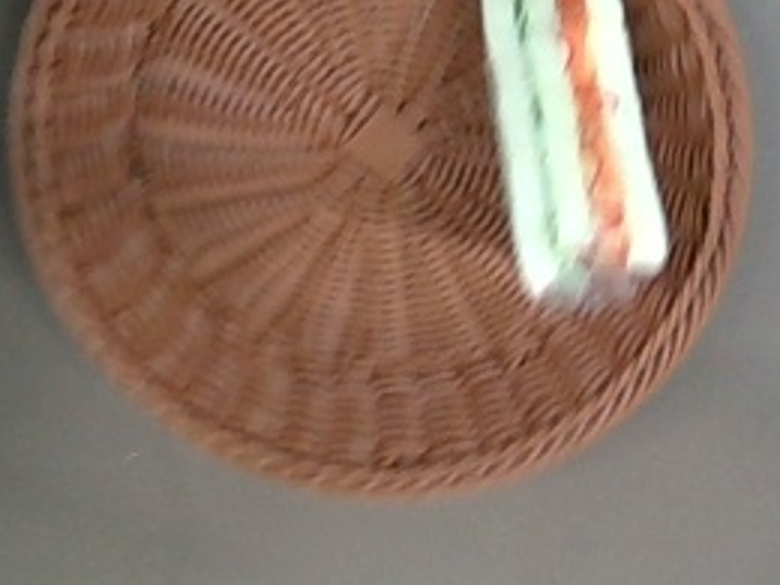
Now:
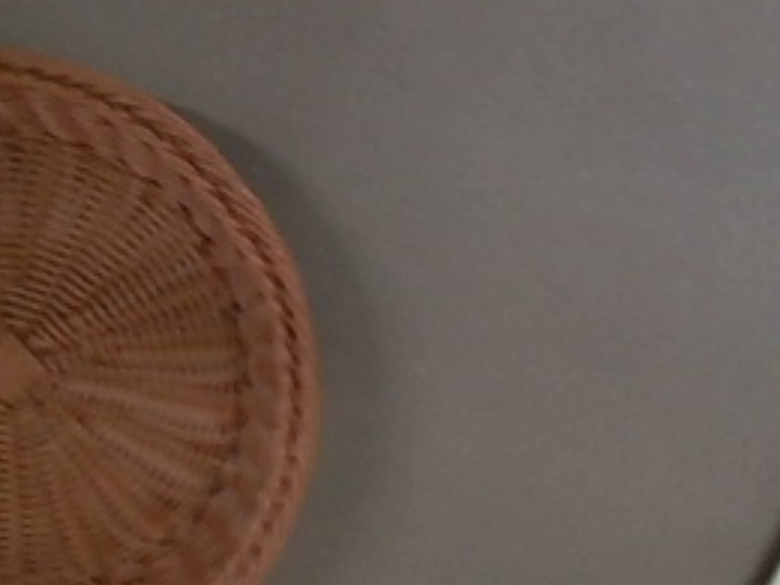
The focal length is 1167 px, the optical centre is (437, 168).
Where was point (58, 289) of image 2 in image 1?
[434, 53]
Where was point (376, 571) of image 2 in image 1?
[779, 325]
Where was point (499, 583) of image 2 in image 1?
out of view
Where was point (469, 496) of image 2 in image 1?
out of view
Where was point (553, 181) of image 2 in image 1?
out of view
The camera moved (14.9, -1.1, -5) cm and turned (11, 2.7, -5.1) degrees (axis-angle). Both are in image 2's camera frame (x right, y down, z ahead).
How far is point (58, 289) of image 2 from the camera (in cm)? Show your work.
Same point in image 1: (434, 53)
Lens distortion: small
Without the rotation = (434, 53) rotated by (-11, -2.7, 5.1) degrees = (379, 275)
Disparity in x = 379 - 58 = 321 px
Pixels from centre = 379 - 437 = -58 px
Depth = (focal length × move right - pixels from centre × move ahead) / disparity = (1167 × 14.9 - (-58) × (-5)) / 321 = (17388.3 - 290) / 321 = 17098.3 / 321 = 53.3 cm
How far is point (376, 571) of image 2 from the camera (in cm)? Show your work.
Same point in image 1: (779, 325)
Lens distortion: small
Without the rotation = (779, 325) rotated by (-11, -2.7, 5.1) degrees = (709, 587)
Disparity in x = 709 - 376 = 333 px
Pixels from centre = 709 - 437 = 272 px
Depth = (focal length × move right - pixels from centre × move ahead) / disparity = (1167 × 14.9 - 272 × (-5)) / 333 = (17388.3 - (-1360)) / 333 = 18748.3 / 333 = 56.3 cm
